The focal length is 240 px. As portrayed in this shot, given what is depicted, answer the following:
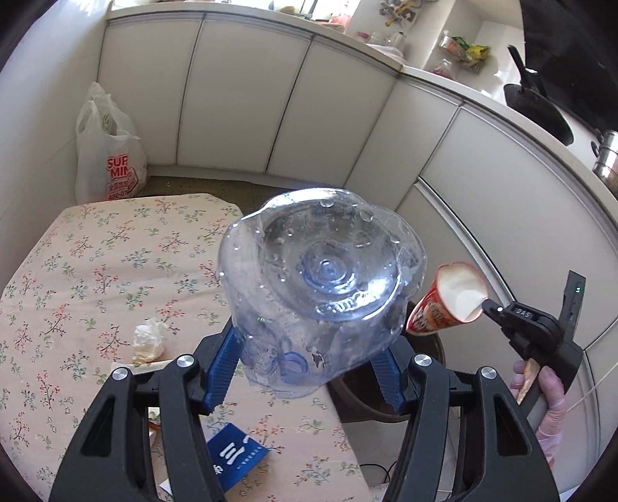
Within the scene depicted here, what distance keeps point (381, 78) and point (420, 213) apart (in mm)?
601

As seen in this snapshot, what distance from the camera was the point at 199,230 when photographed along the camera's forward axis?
1.421 feet

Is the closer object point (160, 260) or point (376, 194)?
point (160, 260)

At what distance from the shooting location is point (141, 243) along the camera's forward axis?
0.361m

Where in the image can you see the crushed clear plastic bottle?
[321, 286]

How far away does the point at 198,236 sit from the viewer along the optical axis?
0.422 m

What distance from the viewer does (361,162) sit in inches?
40.22

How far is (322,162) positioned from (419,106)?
0.508 metres

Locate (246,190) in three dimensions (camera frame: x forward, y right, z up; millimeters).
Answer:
(1015, -261, 290)

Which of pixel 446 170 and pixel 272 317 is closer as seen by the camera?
pixel 272 317

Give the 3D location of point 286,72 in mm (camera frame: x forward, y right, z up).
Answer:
(682, -68, 670)

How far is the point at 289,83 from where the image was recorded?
719mm

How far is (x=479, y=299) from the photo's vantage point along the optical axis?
266 millimetres

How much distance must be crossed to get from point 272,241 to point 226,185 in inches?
39.90

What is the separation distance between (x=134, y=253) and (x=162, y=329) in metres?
0.158

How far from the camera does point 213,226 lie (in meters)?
0.452

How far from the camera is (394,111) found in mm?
798
